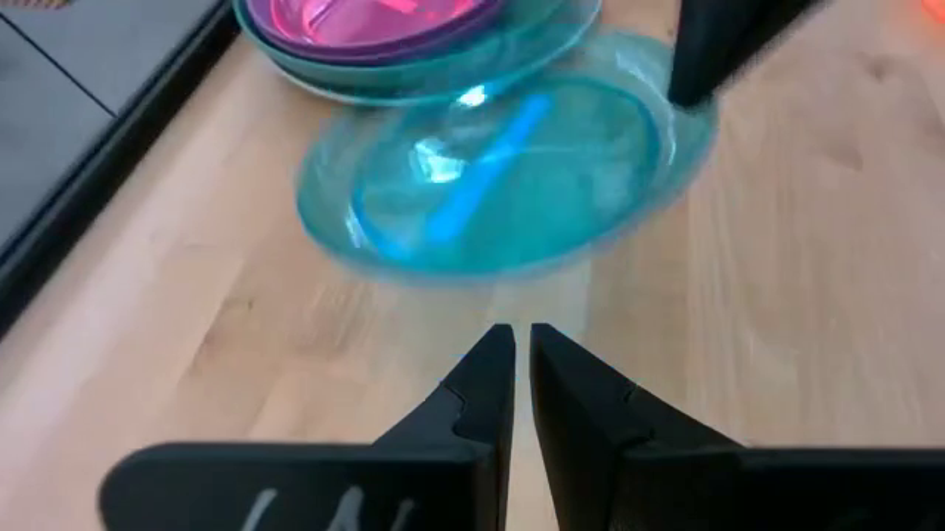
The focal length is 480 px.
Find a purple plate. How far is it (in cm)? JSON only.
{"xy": [369, 31], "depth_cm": 31.4}
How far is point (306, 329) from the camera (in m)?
0.243
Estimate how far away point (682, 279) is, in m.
0.239
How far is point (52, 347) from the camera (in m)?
0.250
